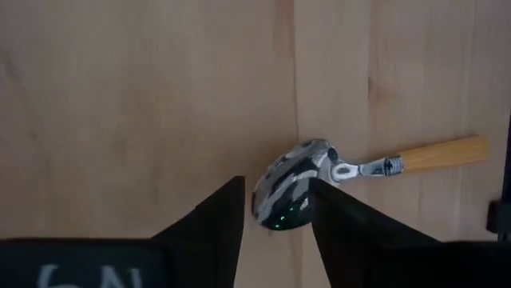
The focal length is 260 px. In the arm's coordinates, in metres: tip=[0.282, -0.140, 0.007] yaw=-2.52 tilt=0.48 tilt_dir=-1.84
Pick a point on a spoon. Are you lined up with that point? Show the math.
Spoon: pixel (281, 207)
Spot straight below the gripper: (281, 191)
Gap right in the image ≈ -0.001 m
Gap up in the image ≈ -0.005 m
Image right, in the arm's axes = (cos(yaw), sin(yaw)) = (cos(-2.52), sin(-2.52)) = (-0.813, -0.582)
Image up, in the arm's axes = (-sin(yaw), cos(yaw)) = (0.582, -0.813)
Move = gap right · image right + gap up · image up = -0.001 · (-0.813, -0.582) + (-0.005) · (0.582, -0.813) = (-0.002, 0.005) m
New position = tip + move = (0.282, -0.140) + (-0.002, 0.005) = (0.280, -0.135) m
Length of the move = √((-0.002)² + 0.005²) = 0.005 m
Lined up (within 0.02 m)? 0.005 < 0.02, so yes
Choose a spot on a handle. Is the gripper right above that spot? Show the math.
Handle: pixel (467, 150)
Spot straight below the gripper: (281, 191)
Gap right in the image ≈ 0.147 m
Gap up in the image ≈ 0.013 m
Image right, in the arm's axes = (cos(yaw), sin(yaw)) = (cos(-2.52), sin(-2.52)) = (-0.813, -0.582)
Image up, in the arm's axes = (-sin(yaw), cos(yaw)) = (0.582, -0.813)
Move = gap right · image right + gap up · image up = 0.147 · (-0.813, -0.582) + 0.013 · (0.582, -0.813) = (-0.112, -0.096) m
New position = tip + move = (0.282, -0.140) + (-0.112, -0.096) = (0.170, -0.236) m
Length of the move = √((-0.112)² + (-0.096)²) = 0.148 m
Lined up (within 0.02 m)? 0.148 ≥ 0.02, so no
